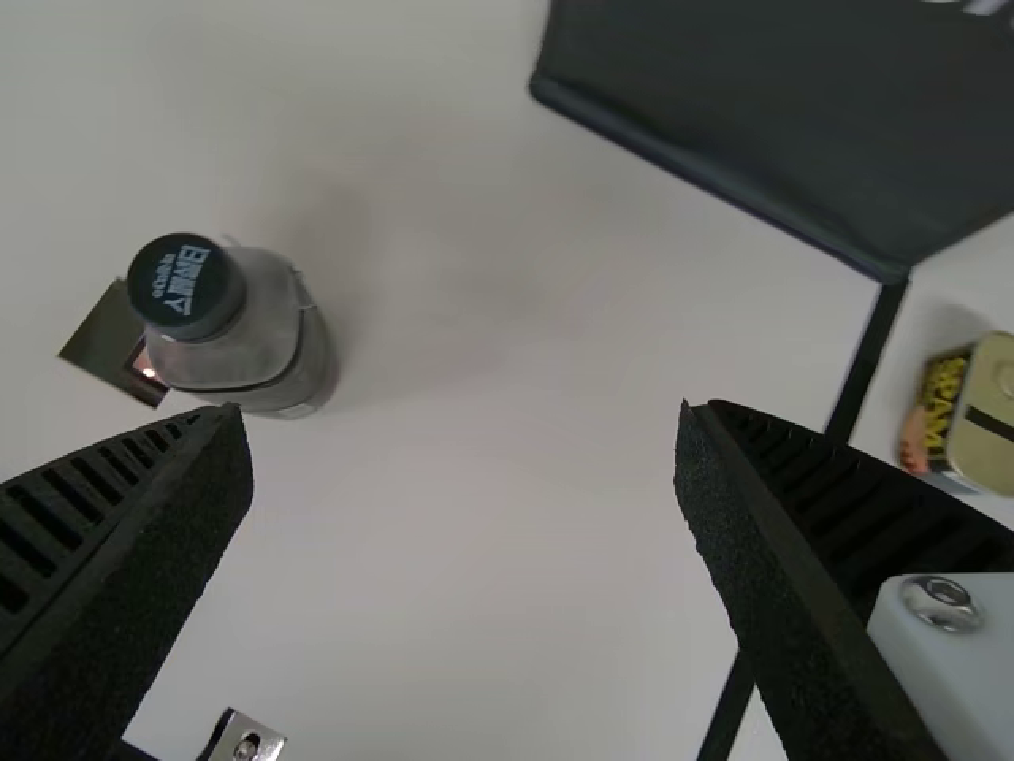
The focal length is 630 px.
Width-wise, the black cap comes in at 0.041 metres.
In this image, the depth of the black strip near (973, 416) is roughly 0.375 metres.
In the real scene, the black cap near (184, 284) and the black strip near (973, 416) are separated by 0.433 metres, point to point.
